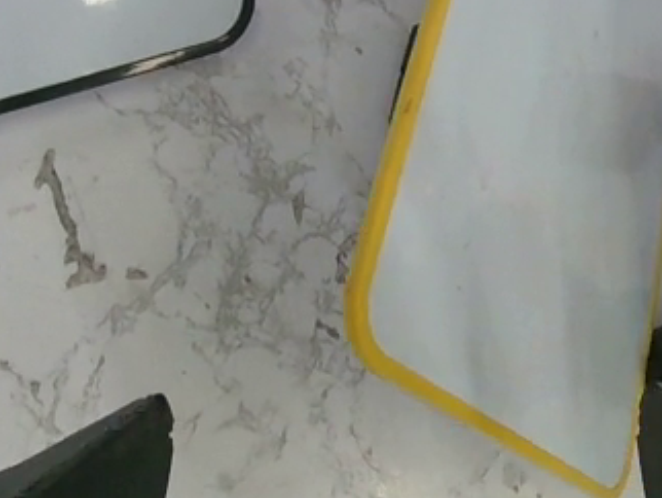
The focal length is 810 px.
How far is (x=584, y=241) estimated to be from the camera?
1.100 feet

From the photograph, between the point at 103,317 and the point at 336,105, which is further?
the point at 336,105

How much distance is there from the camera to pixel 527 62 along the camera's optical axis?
29.9 cm

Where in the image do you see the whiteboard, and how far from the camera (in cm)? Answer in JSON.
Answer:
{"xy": [545, 163], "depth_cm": 30.8}

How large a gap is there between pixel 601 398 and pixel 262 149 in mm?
195

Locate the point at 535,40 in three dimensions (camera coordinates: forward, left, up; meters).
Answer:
(0.303, -0.077, 0.078)

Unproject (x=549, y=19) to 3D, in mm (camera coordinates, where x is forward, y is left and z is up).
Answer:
(312, -85, 89)

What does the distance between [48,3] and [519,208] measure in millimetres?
205

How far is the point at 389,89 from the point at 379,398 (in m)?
0.157

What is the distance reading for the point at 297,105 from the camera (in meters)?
0.402

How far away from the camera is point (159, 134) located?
15.11 inches

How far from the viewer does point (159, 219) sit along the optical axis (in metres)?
0.372

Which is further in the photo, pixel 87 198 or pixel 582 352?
pixel 87 198

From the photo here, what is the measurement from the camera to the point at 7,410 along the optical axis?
336mm

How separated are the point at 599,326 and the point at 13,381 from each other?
24.9cm

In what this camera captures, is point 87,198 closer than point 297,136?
Yes

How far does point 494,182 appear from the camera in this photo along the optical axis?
0.280m

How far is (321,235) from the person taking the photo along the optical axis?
38.6cm
